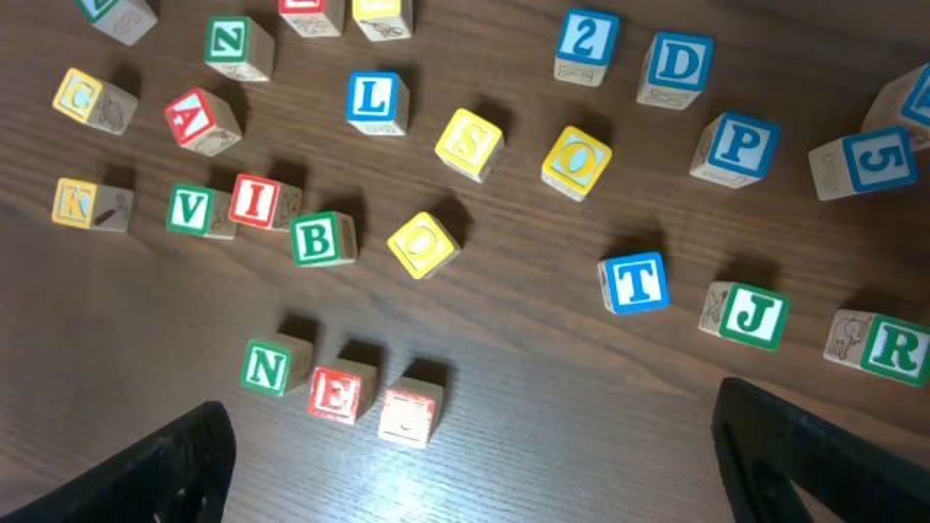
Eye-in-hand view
In this image, the depth of the yellow-lettered cube near column 470, row 146 is roughly 271 millimeters.
The green-faced block near column 757, row 307 measures 30 millimeters across.
The green-faced block near column 757, row 307 is at a depth of 246 millimeters.
